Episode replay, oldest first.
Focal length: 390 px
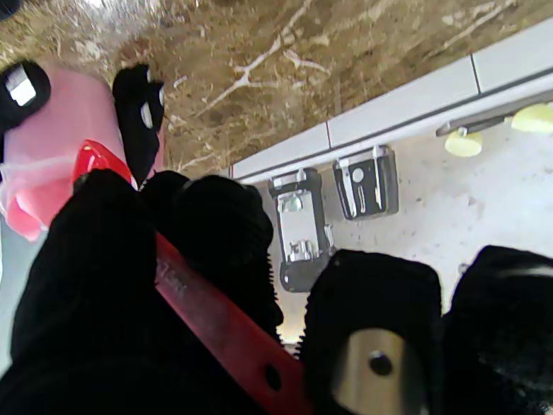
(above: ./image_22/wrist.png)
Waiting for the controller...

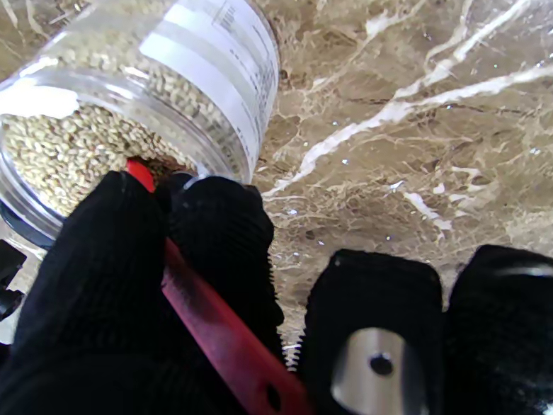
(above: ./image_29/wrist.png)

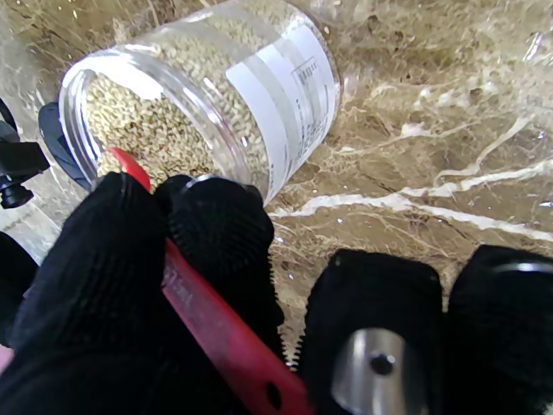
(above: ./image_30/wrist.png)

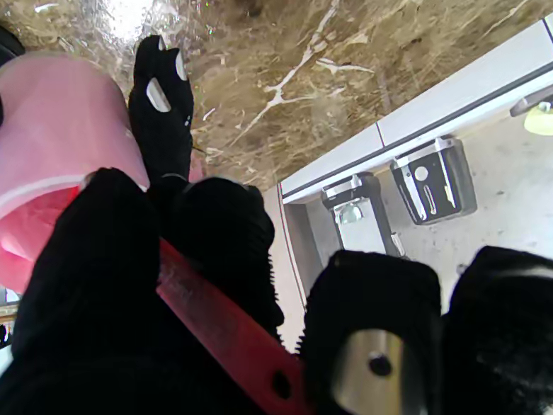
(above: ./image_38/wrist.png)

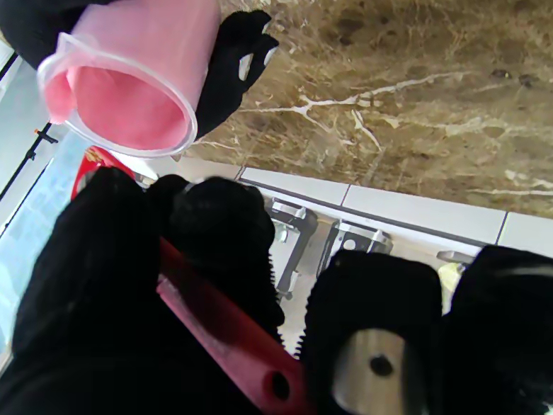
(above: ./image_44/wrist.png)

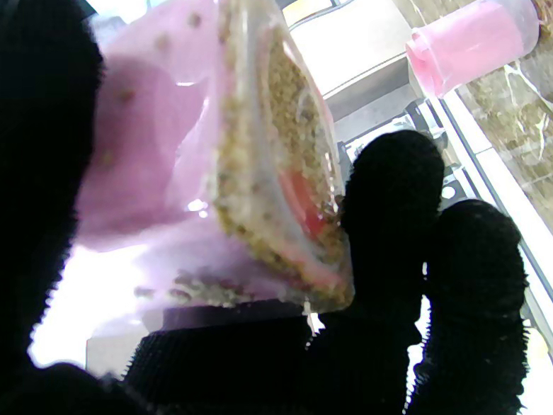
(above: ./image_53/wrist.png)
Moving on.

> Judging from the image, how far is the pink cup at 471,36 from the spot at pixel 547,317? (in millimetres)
around 394 mm
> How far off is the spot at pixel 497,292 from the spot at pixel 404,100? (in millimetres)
around 776 mm
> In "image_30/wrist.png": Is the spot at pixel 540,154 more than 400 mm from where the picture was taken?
no
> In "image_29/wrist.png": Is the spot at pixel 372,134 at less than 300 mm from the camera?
yes
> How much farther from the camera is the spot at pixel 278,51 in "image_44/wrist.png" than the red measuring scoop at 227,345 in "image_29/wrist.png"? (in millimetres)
293 mm
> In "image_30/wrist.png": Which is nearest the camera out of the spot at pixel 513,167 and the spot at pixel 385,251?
the spot at pixel 513,167
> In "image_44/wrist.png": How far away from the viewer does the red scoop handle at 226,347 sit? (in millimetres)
around 70 mm
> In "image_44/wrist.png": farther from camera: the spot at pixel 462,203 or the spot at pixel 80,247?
the spot at pixel 462,203
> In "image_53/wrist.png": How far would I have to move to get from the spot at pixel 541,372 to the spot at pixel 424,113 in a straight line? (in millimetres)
around 469 mm
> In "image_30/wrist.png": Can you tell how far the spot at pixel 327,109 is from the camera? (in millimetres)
around 170 mm
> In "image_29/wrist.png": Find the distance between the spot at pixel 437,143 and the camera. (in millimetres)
around 198 mm
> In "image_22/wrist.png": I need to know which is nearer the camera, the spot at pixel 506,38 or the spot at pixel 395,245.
the spot at pixel 506,38
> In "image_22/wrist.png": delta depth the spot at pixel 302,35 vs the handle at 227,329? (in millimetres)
around 337 mm
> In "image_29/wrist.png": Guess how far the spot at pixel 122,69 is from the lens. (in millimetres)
around 100 mm
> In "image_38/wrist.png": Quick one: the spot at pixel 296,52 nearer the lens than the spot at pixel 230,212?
no
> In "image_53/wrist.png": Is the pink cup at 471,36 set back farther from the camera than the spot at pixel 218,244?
yes
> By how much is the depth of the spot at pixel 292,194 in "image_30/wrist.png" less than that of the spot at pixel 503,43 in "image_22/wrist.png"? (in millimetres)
254 mm
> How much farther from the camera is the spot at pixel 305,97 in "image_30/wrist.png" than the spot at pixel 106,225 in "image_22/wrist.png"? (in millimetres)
77 mm
